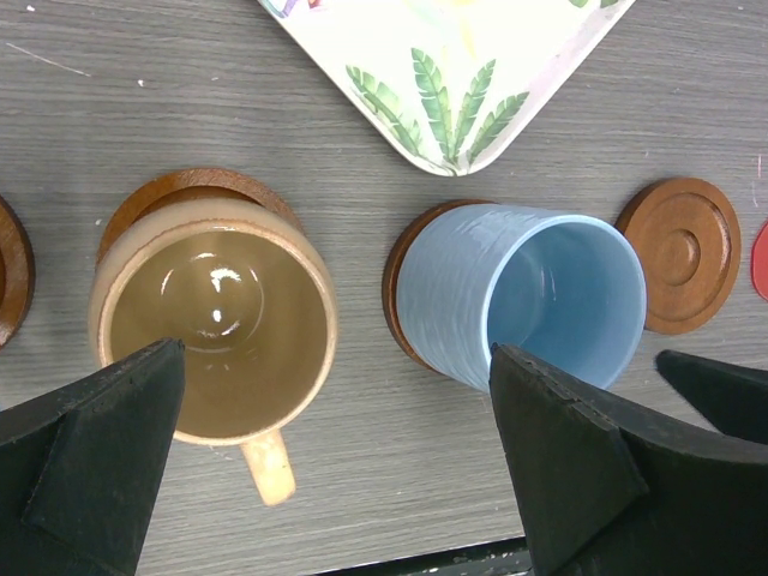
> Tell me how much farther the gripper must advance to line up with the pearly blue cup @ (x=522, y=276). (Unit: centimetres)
around 12.9 cm
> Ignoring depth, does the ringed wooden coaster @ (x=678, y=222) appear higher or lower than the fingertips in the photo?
higher
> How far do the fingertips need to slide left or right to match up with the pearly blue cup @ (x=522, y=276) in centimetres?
right by 11.2 cm
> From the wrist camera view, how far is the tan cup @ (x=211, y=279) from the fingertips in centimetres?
around 13.5 cm
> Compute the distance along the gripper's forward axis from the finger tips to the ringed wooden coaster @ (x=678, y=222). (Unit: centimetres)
around 18.2 cm
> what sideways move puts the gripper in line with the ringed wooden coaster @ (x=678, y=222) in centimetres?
right by 23.4 cm
